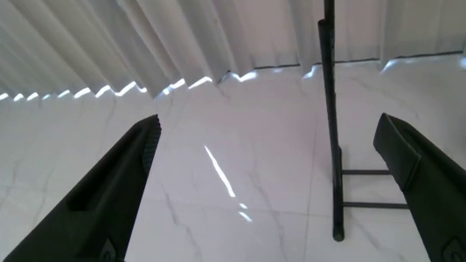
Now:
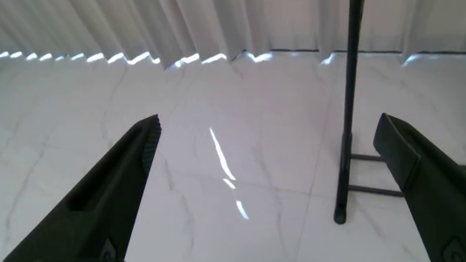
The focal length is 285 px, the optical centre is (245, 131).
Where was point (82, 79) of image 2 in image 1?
[72, 116]
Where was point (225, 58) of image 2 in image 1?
[210, 81]
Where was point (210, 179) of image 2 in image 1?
[211, 208]
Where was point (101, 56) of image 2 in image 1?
[88, 90]
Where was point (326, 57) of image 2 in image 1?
[308, 70]
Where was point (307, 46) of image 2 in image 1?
[289, 61]
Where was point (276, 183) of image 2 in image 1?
[275, 206]
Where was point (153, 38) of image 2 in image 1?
[136, 68]
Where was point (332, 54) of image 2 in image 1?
[313, 67]
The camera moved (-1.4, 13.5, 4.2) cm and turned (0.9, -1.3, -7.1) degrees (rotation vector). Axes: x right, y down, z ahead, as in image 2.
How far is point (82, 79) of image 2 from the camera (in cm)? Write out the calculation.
Same point in image 1: (72, 116)
Lens distortion: small
Corrected for the turn = (72, 116) rotated by (-0.9, 1.3, 7.1) degrees = (84, 100)
Parallax in y = 100 - 79 = 21 px
Pixels from centre = 100 - 131 = -31 px
Depth = (focal length * move down - pixels from centre * move ahead) / parallax = (285 * 13.5 - (-31) * 4.2) / 21 = (3847.5 - (-130.2)) / 21 = 3977.7 / 21 = 189.4 cm
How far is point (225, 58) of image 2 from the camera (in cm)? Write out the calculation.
Same point in image 1: (210, 81)
Lens distortion: small
Corrected for the turn = (210, 81) rotated by (-0.9, 1.3, 7.1) degrees = (223, 82)
Parallax in y = 82 - 58 = 24 px
Pixels from centre = 82 - 131 = -49 px
Depth = (focal length * move down - pixels from centre * move ahead) / parallax = (285 * 13.5 - (-49) * 4.2) / 24 = (3847.5 - (-205.8)) / 24 = 4053.3 / 24 = 168.9 cm
